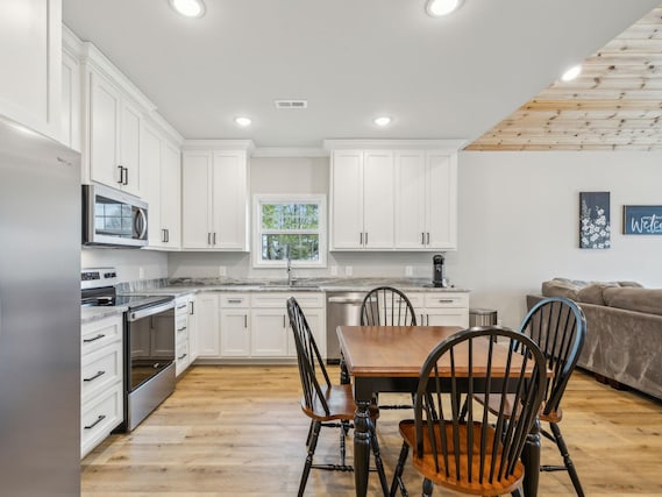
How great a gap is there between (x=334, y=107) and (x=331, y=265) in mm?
1971

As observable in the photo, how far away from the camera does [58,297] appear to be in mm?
1267

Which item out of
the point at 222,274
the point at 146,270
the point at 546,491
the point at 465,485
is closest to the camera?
the point at 465,485

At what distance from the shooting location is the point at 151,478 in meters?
1.97

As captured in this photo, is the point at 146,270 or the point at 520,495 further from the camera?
the point at 146,270

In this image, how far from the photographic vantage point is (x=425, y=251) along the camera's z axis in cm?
464

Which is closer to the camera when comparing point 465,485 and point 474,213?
point 465,485

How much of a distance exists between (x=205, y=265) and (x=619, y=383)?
440cm

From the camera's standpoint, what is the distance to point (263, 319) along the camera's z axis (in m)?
3.89

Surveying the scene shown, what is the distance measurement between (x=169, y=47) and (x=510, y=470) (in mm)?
2806

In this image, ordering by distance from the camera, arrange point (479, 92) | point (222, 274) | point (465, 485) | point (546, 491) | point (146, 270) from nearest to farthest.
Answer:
point (465, 485)
point (546, 491)
point (479, 92)
point (146, 270)
point (222, 274)

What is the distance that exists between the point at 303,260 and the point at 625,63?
3988 millimetres

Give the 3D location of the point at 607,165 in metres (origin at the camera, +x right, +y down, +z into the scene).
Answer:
(3.59, -1.08, 4.95)

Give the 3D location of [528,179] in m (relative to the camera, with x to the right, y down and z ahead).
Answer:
(2.56, -0.89, 4.89)

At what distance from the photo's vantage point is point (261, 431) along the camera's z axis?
2502 mm

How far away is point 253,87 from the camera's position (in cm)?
287

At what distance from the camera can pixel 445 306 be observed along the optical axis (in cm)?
399

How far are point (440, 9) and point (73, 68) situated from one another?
219cm

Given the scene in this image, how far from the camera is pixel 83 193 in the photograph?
2274mm

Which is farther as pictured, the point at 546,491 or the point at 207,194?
the point at 207,194

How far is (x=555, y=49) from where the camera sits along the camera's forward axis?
95.0 inches

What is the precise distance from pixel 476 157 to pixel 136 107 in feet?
13.0

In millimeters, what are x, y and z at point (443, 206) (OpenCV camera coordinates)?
(1289, -482, 4295)
